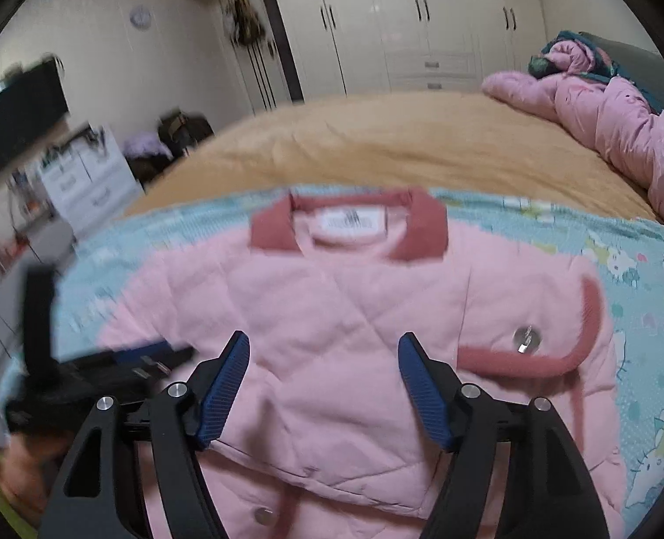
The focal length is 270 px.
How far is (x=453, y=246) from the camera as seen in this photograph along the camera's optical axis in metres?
0.254

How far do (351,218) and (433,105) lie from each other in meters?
0.902

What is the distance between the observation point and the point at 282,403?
0.437ft

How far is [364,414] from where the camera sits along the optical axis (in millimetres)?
117

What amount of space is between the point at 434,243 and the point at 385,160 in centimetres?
30.3

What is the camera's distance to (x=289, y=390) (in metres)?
0.137

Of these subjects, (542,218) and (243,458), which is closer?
(243,458)

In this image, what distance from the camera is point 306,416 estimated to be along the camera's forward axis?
0.126 metres

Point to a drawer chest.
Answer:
(86, 179)

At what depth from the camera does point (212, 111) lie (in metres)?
2.260

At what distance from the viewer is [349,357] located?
14.6cm

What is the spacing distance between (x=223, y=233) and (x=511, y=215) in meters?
0.397

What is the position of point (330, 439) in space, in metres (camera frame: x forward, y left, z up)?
(0.115, 0.000, -0.085)

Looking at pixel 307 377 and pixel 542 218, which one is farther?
pixel 542 218

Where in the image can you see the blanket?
[641,332]

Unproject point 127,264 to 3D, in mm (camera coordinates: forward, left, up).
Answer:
(406, 390, 10)

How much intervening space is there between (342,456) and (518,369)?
0.328 ft

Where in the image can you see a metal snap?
(526, 339)

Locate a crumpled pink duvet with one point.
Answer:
[611, 113]

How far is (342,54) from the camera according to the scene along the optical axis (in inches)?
68.51

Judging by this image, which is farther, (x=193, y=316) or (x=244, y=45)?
(x=244, y=45)

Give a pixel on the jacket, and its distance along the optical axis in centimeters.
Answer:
[348, 314], 16.3 centimeters
